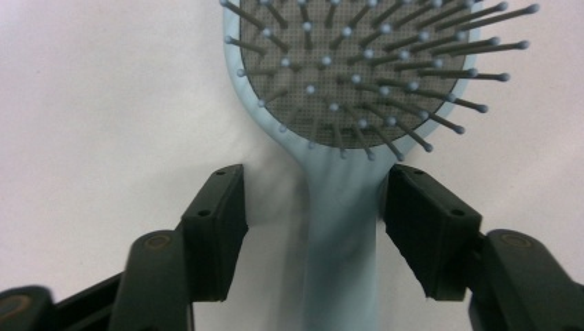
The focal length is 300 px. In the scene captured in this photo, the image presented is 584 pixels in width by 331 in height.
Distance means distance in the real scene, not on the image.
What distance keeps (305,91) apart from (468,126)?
0.068 m

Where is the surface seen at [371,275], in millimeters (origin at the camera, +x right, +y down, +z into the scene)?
(23, 32, 88)

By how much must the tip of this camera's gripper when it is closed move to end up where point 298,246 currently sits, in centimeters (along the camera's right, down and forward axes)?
(-0.7, 2.3, 0.0)

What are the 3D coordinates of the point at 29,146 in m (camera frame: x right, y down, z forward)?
(-0.094, -0.007, 0.106)

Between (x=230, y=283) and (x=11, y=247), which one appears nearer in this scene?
(x=230, y=283)

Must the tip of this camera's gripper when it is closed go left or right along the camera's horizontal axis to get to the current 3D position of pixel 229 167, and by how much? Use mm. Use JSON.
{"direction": "left", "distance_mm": 30}

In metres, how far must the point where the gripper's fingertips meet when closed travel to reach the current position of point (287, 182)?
0.012

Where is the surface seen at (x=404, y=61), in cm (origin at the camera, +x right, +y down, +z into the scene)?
(2.8, -2.6, 7.5)

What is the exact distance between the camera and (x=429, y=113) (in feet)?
0.237

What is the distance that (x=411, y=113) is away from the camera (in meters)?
0.074

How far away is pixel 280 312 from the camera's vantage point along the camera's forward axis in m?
0.119

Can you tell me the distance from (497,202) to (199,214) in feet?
0.356

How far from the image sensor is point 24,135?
0.344 ft

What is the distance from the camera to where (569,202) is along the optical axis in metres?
0.112

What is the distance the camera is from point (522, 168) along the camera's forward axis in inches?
4.32

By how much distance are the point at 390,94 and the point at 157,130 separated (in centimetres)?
7.9

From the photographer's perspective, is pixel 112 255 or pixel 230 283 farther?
pixel 112 255

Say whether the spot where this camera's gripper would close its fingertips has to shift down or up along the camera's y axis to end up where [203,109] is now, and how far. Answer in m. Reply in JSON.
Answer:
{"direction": "up", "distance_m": 0.027}

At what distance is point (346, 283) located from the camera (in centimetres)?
8.7

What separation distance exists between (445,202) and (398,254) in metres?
0.054

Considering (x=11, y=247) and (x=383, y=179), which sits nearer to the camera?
(x=383, y=179)

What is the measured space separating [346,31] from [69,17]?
0.306 ft

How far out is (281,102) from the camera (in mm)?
76

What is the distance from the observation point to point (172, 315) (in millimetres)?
44
